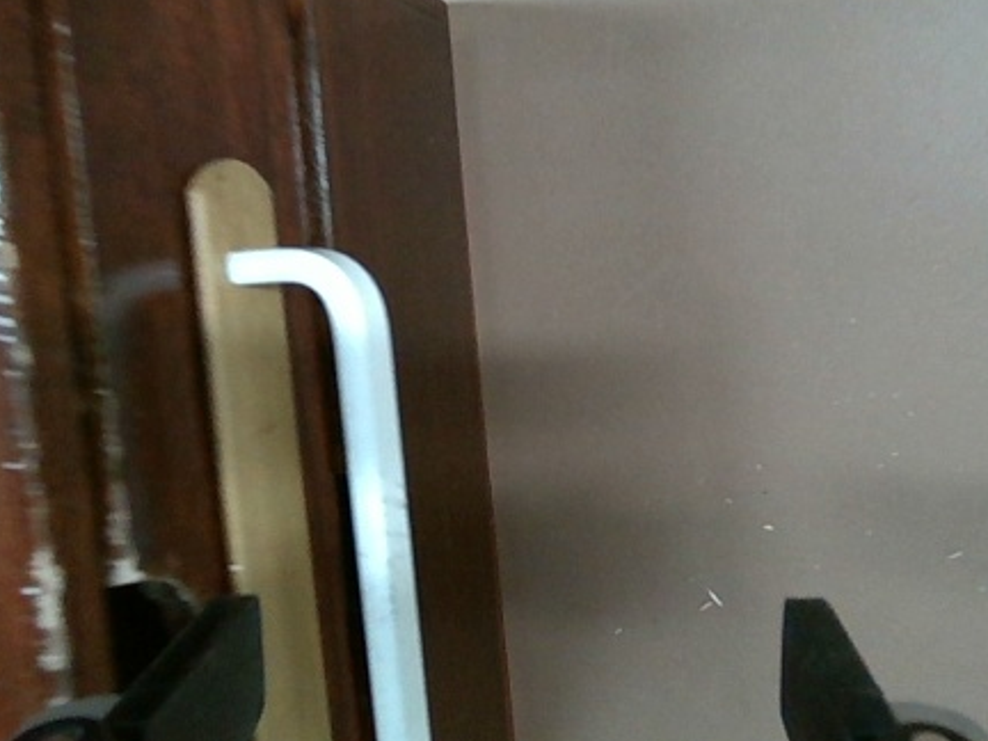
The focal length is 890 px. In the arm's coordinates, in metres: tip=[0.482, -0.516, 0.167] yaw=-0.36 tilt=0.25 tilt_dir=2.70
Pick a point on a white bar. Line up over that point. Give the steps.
White bar: pixel (378, 504)
Spot straight below the gripper: (664, 441)
Offset right in the picture ≈ -0.037 m
Offset up in the picture ≈ 0.020 m (measured parallel to the ground, though from here the point appears below the landing spot)
Picture right, in the arm's axes = (cos(yaw), sin(yaw)) = (cos(-0.36), sin(-0.36)) = (0.936, -0.352)
Picture up, in the arm's axes = (-sin(yaw), cos(yaw)) = (0.352, 0.936)
Move = offset right × picture right + offset up × picture up = -0.037 × (0.936, -0.352) + 0.020 × (0.352, 0.936) = (-0.028, 0.032) m
Target = tip + move = (0.482, -0.516) + (-0.028, 0.032) = (0.454, -0.484) m
Distance to move = √((-0.028)² + 0.032²) = 0.043 m
Lined up already (within 0.02 m)? 0.043 ≥ 0.02, so no
